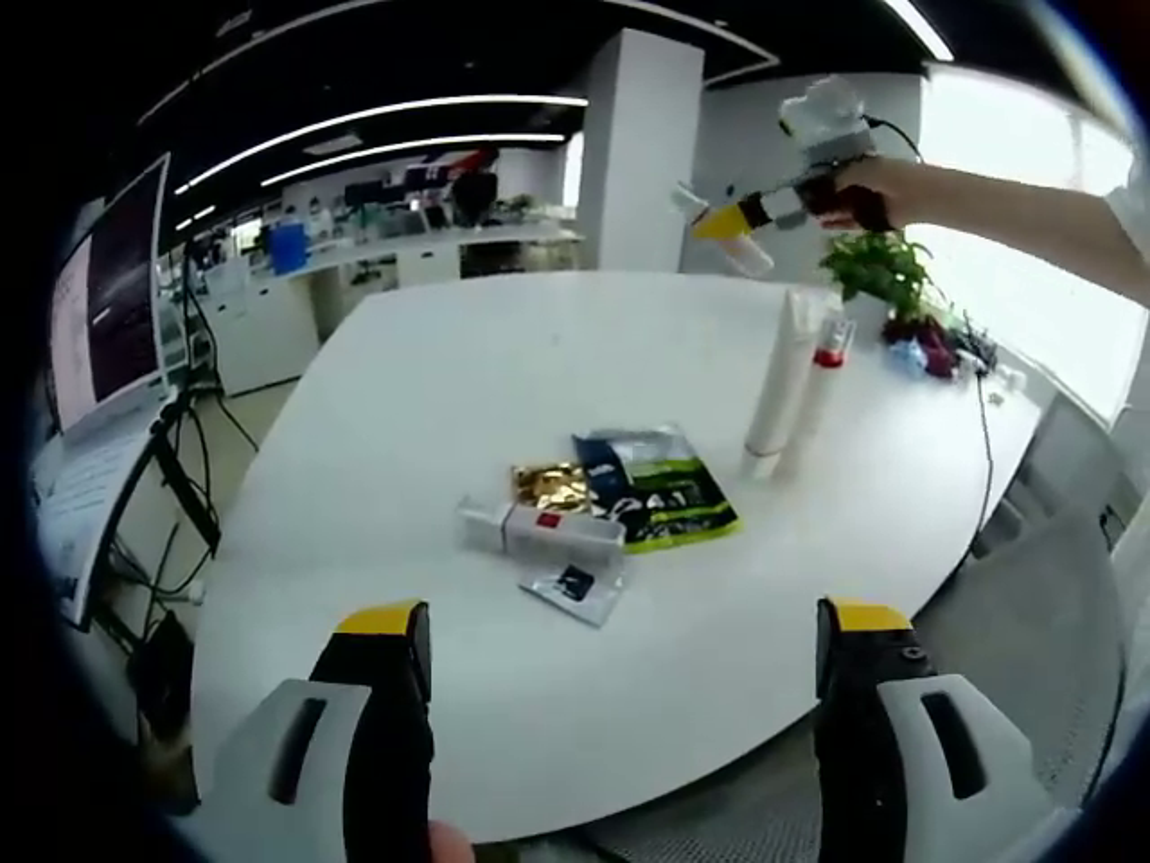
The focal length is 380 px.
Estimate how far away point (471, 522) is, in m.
0.263
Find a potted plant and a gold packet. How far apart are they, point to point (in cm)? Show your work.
Potted plant: at (872, 265), depth ≈ 75.8 cm
Gold packet: at (545, 486), depth ≈ 32.2 cm
Difference across the image ≈ 91.0 cm
Depth difference = 75.8 - 32.2 = 43.6 cm
Total distance = √(difference across the image² + depth difference²) = √(91.0² + 43.6²) = 100.9 cm
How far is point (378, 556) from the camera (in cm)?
24.2
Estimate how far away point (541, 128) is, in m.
4.329
